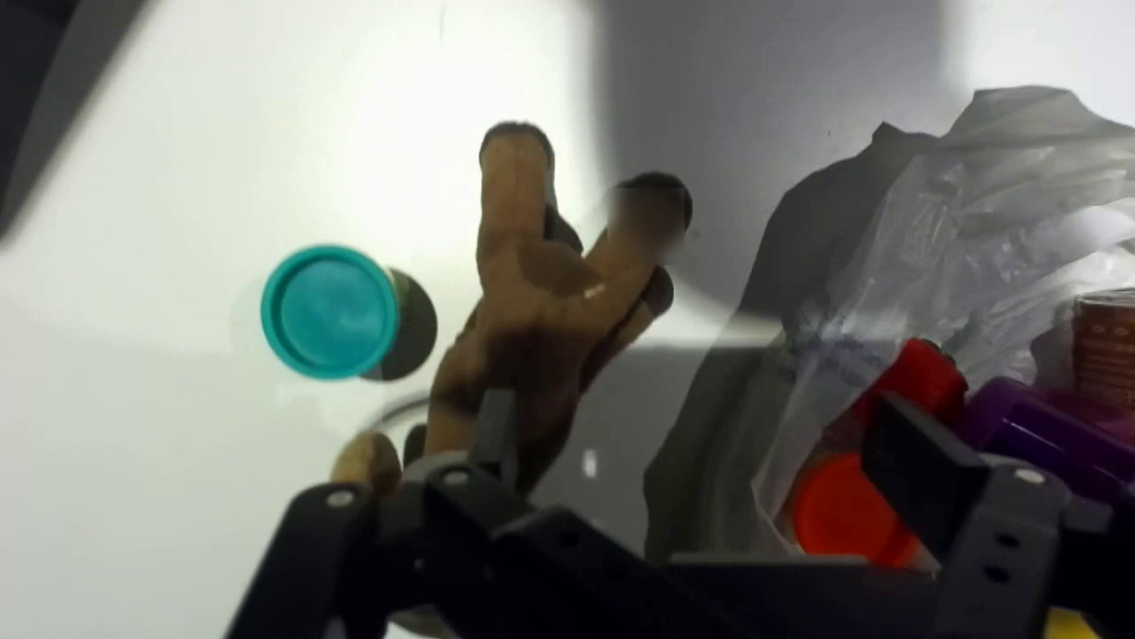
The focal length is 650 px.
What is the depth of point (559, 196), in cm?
29.9
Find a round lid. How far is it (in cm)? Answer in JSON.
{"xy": [329, 303], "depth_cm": 25.0}
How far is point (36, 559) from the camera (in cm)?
31.3
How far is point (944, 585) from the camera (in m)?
0.079
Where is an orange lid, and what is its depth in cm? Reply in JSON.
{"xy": [845, 520], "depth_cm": 25.7}
